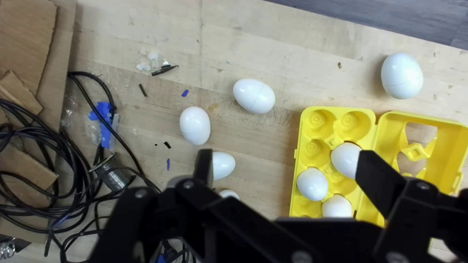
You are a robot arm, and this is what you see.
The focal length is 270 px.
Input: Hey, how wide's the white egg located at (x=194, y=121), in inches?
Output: 1.7 in.
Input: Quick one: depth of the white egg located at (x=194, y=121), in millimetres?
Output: 389 mm.
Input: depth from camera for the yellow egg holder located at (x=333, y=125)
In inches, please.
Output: 15.3 in.
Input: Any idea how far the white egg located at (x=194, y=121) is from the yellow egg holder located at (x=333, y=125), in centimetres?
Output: 20.3 cm.
